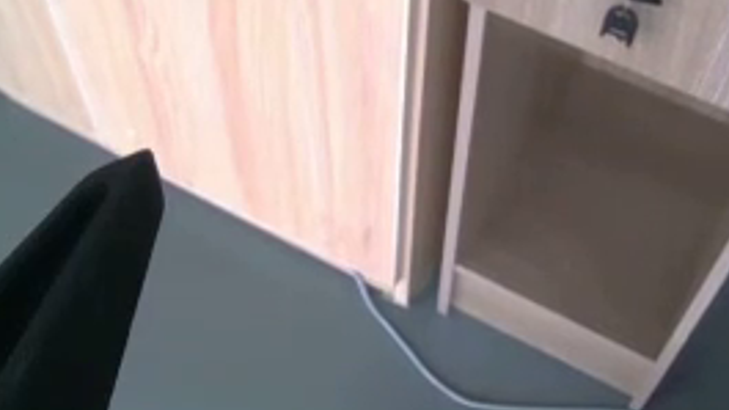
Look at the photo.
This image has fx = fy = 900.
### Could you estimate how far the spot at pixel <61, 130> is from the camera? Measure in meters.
1.282 m

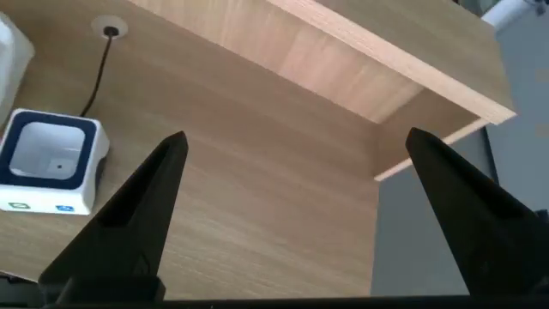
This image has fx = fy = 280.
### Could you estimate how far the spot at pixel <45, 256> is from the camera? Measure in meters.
0.334 m

